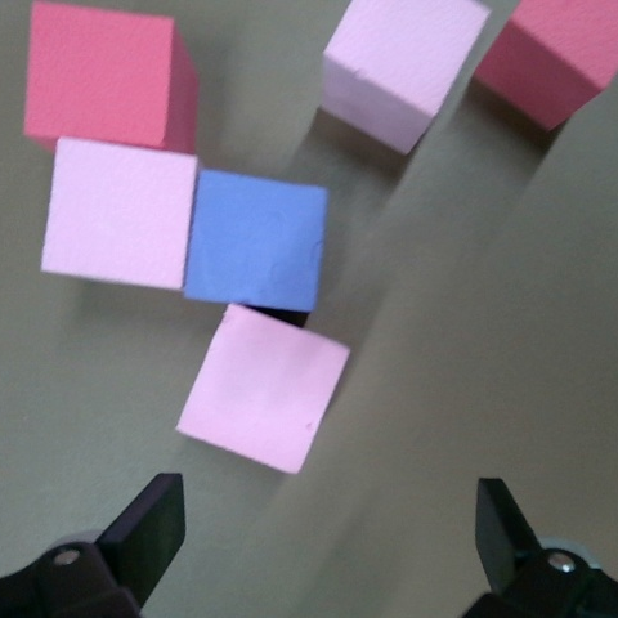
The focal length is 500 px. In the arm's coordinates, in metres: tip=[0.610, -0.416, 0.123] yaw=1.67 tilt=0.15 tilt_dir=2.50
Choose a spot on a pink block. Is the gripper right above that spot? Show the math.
Pink block: pixel (111, 76)
Spot straight below the gripper: (323, 427)
Error right in the image ≈ -0.094 m
Error up in the image ≈ 0.173 m
Image right, in the arm's axes = (cos(yaw), sin(yaw)) = (cos(1.67), sin(1.67)) = (-0.099, 0.995)
Image up, in the arm's axes = (-sin(yaw), cos(yaw)) = (-0.995, -0.099)
Move = error right × image right + error up × image up = -0.094 × (-0.099, 0.995) + 0.173 × (-0.995, -0.099) = (-0.163, -0.111) m
Target = tip + move = (0.610, -0.416) + (-0.163, -0.111) = (0.447, -0.527) m
Distance to move = √((-0.163)² + (-0.111)²) = 0.197 m
Lined up (within 0.02 m)? 0.197 ≥ 0.02, so no
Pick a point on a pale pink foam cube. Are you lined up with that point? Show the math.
Pale pink foam cube: pixel (398, 52)
Spot straight below the gripper: (323, 427)
Error right in the image ≈ 0.037 m
Error up in the image ≈ 0.186 m
Image right, in the arm's axes = (cos(yaw), sin(yaw)) = (cos(1.67), sin(1.67)) = (-0.099, 0.995)
Image up, in the arm's axes = (-sin(yaw), cos(yaw)) = (-0.995, -0.099)
Move = error right × image right + error up × image up = 0.037 × (-0.099, 0.995) + 0.186 × (-0.995, -0.099) = (-0.189, 0.018) m
Target = tip + move = (0.610, -0.416) + (-0.189, 0.018) = (0.421, -0.398) m
Distance to move = √((-0.189)² + 0.018²) = 0.190 m
Lined up (within 0.02 m)? 0.190 ≥ 0.02, so no
